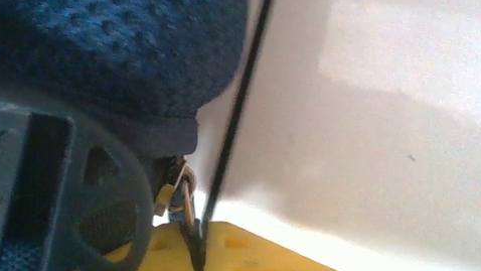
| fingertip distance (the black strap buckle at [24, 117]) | 6 cm |
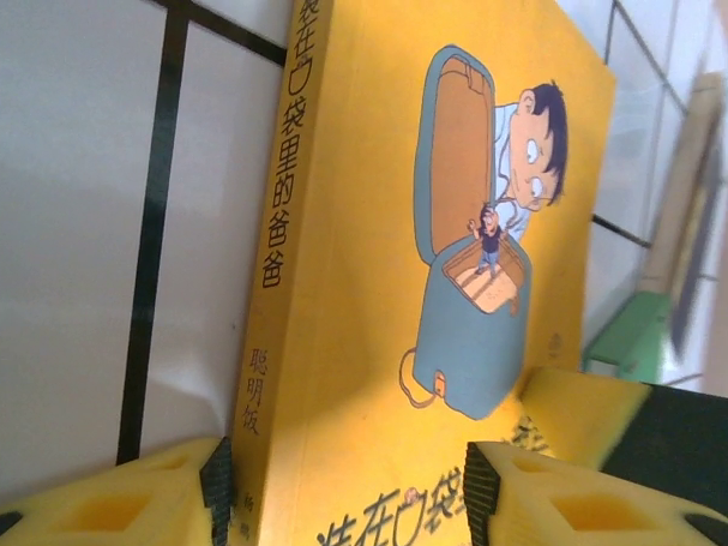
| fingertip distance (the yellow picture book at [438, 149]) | 7 cm |
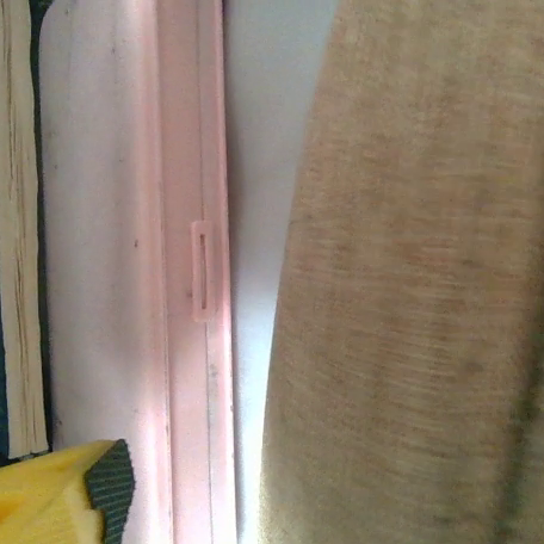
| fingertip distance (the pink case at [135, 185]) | 8 cm |
